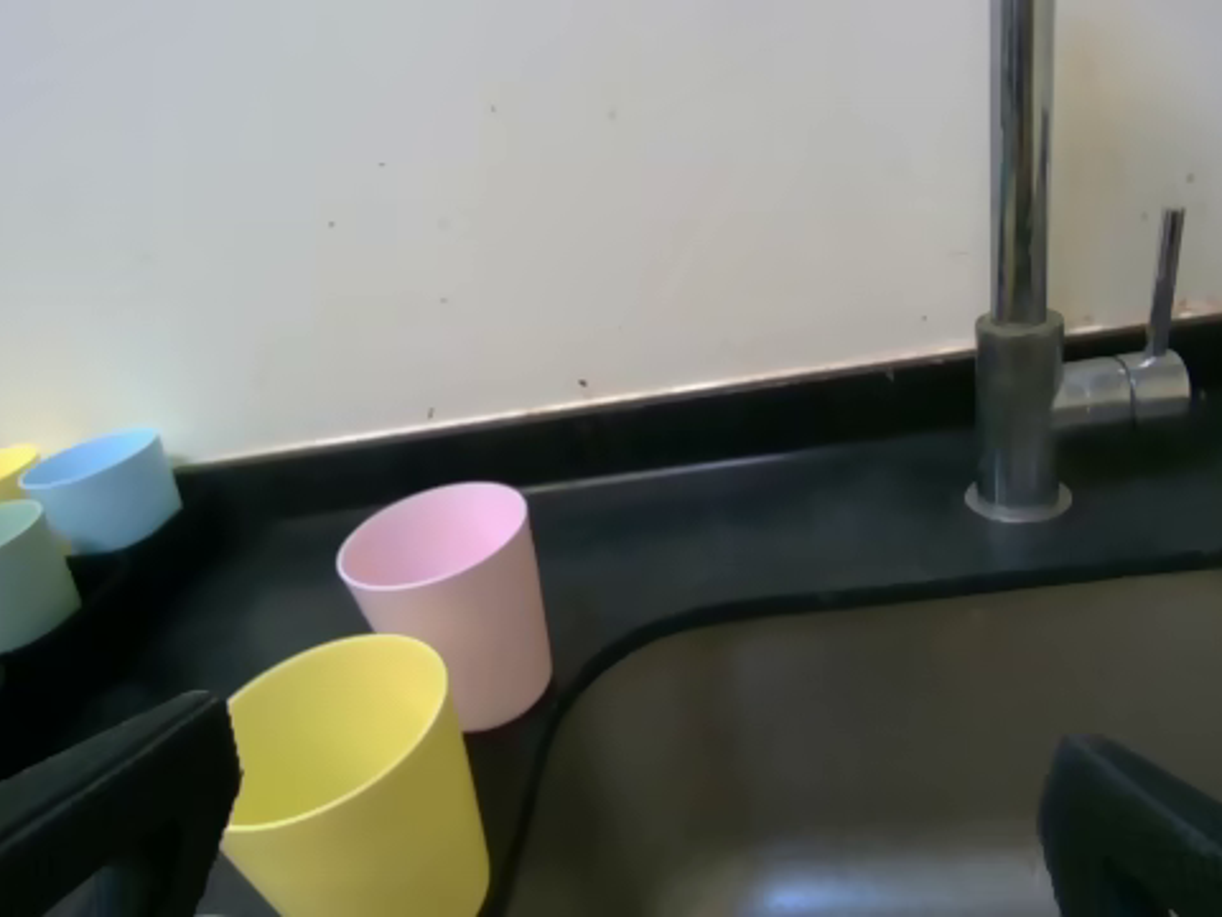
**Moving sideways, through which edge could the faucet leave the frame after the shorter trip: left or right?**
right

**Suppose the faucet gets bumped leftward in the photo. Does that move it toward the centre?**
yes

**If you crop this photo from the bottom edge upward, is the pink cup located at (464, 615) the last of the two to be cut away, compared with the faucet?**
no

